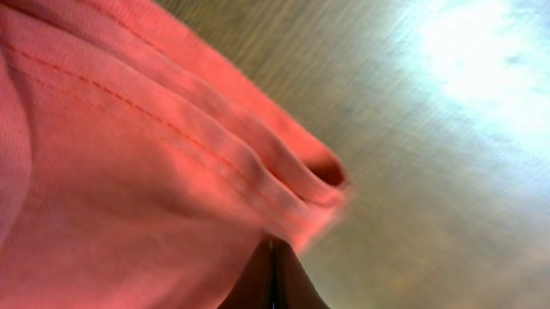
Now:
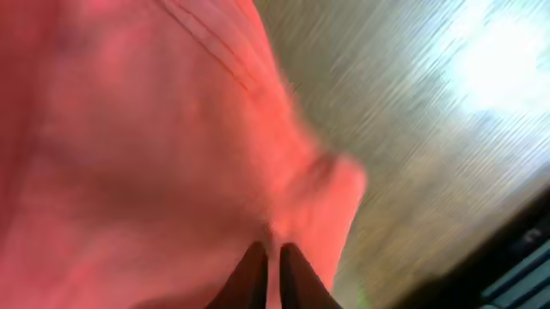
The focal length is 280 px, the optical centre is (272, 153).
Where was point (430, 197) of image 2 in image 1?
[533, 283]
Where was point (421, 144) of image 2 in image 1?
[547, 226]
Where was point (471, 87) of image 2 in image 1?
out of view
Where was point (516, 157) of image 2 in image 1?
out of view
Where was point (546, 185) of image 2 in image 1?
out of view
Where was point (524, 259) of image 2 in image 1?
out of view
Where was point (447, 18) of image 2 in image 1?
out of view
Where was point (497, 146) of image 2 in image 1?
out of view
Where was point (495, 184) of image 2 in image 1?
out of view
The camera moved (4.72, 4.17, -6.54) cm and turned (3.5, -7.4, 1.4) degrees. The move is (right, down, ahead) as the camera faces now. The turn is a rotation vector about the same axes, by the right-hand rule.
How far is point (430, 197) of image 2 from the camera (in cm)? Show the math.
Same point in image 1: (533, 283)
Lens distortion: small
Corrected for the turn = (533, 283) rotated by (-3.5, 7.4, -1.4) degrees = (626, 318)
Disparity in x = 626 - 430 = 196 px
Pixels from centre = 626 - 272 = 354 px
Depth = (focal length · move right - pixels from centre · move ahead) / disparity = (280 · 4.72 - 354 · (-6.54)) / 196 = (1321.6 - (-2315.16)) / 196 = 3636.76 / 196 = 18.6 cm
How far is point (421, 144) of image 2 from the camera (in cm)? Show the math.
Same point in image 1: (547, 226)
Lens distortion: small
Corrected for the turn = (547, 226) rotated by (-3.5, 7.4, -1.4) degrees = (638, 249)
Disparity in x = 638 - 421 = 217 px
Pixels from centre = 638 - 272 = 366 px
Depth = (focal length · move right - pixels from centre · move ahead) / disparity = (280 · 4.72 - 366 · (-6.54)) / 217 = (1321.6 - (-2393.64)) / 217 = 3715.24 / 217 = 17.1 cm
